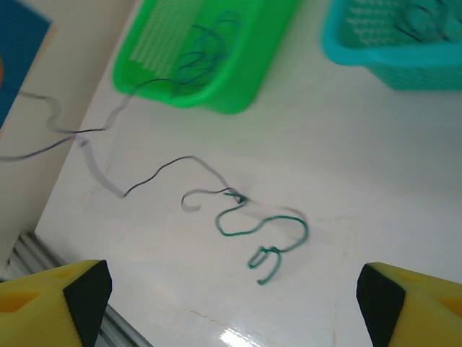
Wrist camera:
Relative to the TCP, is the teal basket near (x=406, y=59) off to the right? Reply YES or NO.
Answer:
YES.
Question for the scene: gripper goes 0.06 m ahead in its facing direction — is the teal basket near (x=406, y=59) still beyond it? Reply YES or NO.
Answer:
YES.
In the gripper's own frame, where vertically is the teal basket near (x=406, y=59) compared with the gripper's line of pointing? Roughly is fine.
Answer:
In the end effector frame, the vertical misalignment between the approach axis and the teal basket near (x=406, y=59) is 0.06 m up.
